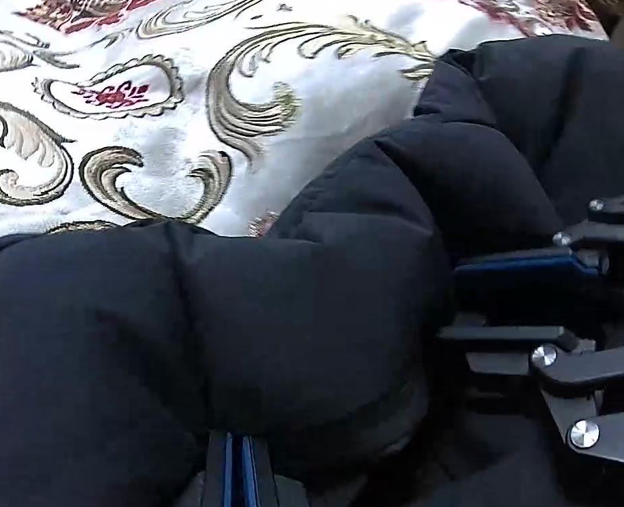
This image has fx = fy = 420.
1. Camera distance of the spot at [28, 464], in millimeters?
53 millimeters
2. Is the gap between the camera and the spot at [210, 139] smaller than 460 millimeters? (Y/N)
Y
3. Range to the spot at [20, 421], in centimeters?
5.6 centimeters
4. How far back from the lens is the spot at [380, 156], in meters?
0.136 meters
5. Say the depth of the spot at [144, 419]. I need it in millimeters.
75 millimeters
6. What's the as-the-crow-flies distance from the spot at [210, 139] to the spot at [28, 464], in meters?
0.163 meters
